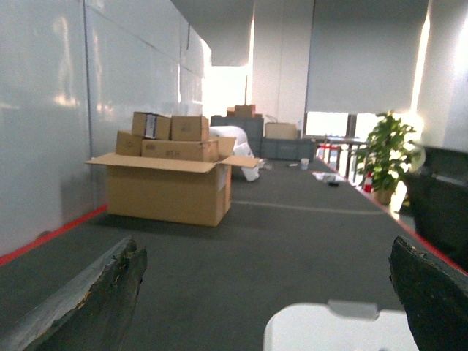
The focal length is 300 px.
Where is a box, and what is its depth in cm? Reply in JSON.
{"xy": [189, 128], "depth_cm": 115.1}
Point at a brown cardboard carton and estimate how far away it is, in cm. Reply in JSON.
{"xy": [129, 142], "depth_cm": 116.9}
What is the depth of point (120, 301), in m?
0.08
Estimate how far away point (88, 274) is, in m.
0.08
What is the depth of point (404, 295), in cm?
9.2
